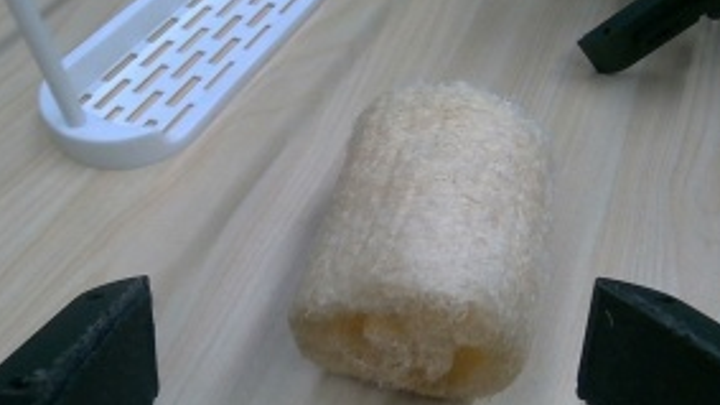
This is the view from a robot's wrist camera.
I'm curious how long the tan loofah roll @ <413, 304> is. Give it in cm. 8.5cm
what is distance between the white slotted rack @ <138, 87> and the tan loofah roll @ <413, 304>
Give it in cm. 18.4cm
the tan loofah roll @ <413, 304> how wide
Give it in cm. 5.4cm
